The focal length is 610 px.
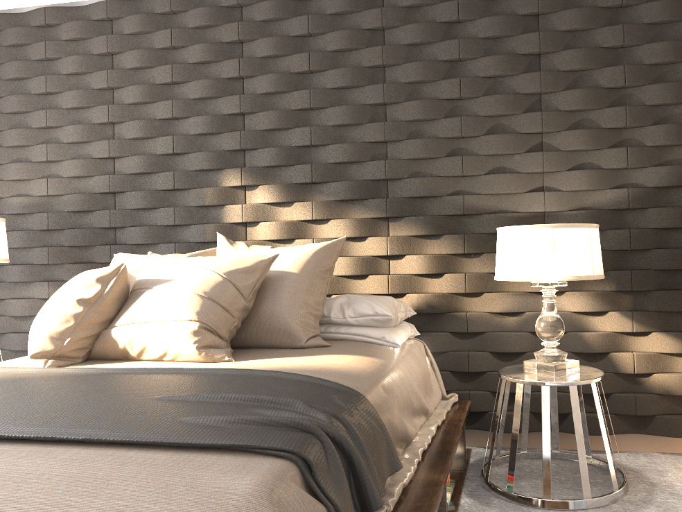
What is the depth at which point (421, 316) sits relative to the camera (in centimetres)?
314

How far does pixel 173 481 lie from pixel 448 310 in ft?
6.76

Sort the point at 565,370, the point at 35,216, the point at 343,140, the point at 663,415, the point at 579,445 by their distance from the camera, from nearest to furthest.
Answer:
the point at 579,445 → the point at 565,370 → the point at 663,415 → the point at 343,140 → the point at 35,216

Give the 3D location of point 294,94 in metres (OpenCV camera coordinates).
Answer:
(-0.25, -0.87, 3.31)

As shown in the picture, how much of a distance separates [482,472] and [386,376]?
0.81 metres

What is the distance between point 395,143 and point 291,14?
91 centimetres

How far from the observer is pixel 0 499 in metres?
1.24

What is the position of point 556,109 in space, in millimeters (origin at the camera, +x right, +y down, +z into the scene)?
(1074, -730, 2935)

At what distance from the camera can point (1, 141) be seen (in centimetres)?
384

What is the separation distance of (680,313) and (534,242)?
0.99 meters

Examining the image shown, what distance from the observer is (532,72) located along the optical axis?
2946 millimetres

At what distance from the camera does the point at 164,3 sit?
351 cm

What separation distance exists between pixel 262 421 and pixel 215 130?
231cm

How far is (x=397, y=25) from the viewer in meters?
3.15

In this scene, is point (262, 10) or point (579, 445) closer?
point (579, 445)

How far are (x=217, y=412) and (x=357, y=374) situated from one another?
70 centimetres

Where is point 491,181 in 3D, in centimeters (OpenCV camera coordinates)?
(75, -37, 301)

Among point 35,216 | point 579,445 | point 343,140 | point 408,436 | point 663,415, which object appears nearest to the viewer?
point 408,436

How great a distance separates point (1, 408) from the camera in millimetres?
1631

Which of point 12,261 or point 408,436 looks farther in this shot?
point 12,261

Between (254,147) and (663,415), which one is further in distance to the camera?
(254,147)

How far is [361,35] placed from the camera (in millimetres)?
3202

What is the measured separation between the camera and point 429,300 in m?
3.08
